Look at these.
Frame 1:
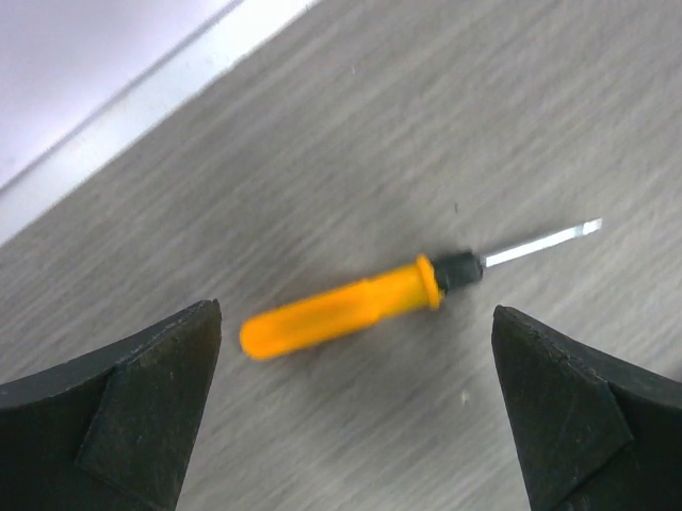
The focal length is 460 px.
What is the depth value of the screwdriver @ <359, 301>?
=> 0.158 m
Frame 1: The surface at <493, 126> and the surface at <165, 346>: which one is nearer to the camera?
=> the surface at <165, 346>
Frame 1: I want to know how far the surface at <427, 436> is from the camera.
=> 0.170 m
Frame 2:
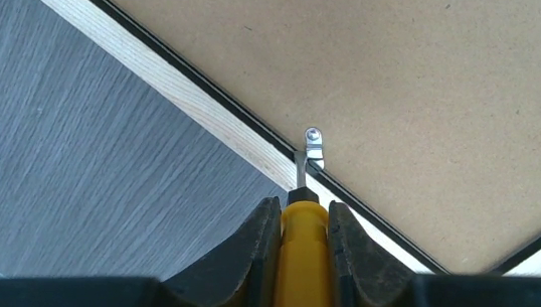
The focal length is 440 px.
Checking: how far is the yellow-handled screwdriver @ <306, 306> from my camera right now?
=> 0.096 m
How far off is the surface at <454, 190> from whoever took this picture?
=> 0.205 m
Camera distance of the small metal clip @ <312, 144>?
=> 0.213 m
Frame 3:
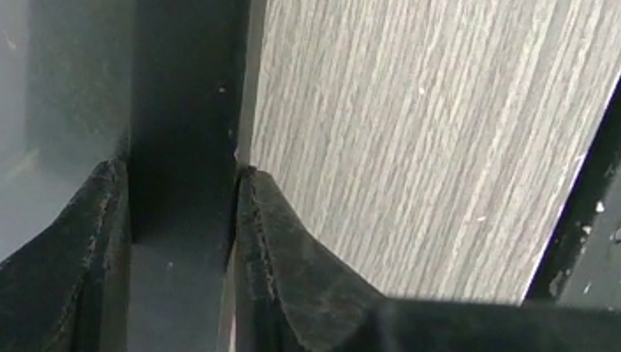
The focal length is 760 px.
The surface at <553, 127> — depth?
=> 0.254 m
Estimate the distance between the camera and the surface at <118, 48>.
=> 0.216 m
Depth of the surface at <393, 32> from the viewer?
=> 0.231 m
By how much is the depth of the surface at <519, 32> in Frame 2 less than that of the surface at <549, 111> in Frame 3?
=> 0.084 m
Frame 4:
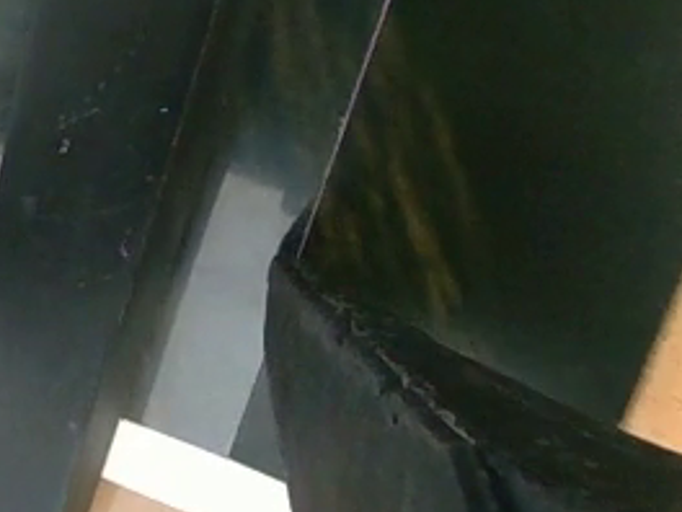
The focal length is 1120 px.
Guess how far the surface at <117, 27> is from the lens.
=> 0.123 m
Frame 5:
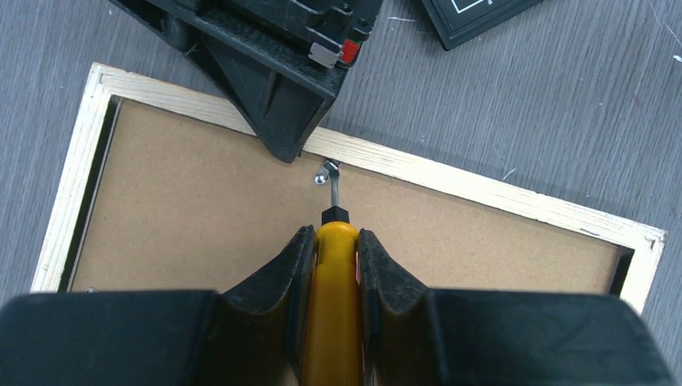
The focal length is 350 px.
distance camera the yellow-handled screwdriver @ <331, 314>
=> 0.103 m
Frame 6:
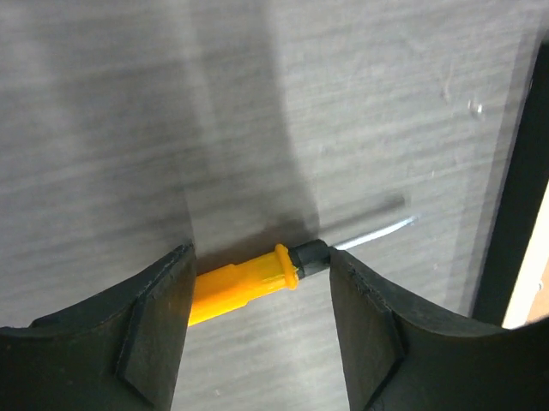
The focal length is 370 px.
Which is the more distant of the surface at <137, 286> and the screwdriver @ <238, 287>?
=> the screwdriver @ <238, 287>
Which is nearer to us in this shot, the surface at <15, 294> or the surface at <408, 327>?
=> the surface at <408, 327>
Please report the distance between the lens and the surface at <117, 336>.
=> 0.071 m
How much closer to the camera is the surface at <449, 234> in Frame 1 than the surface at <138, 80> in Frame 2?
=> 0.061 m
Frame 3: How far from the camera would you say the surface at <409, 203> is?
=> 0.264 m
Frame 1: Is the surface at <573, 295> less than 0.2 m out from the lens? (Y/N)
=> Y
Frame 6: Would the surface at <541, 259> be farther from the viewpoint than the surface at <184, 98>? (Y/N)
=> Y
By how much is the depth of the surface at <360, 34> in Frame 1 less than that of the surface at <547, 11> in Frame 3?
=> 0.059 m
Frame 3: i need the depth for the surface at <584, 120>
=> 0.254 m
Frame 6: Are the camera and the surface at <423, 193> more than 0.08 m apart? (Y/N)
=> Y
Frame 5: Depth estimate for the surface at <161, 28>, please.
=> 0.124 m
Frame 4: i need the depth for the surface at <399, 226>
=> 0.147 m
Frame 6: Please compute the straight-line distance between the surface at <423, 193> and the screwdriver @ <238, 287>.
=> 0.091 m
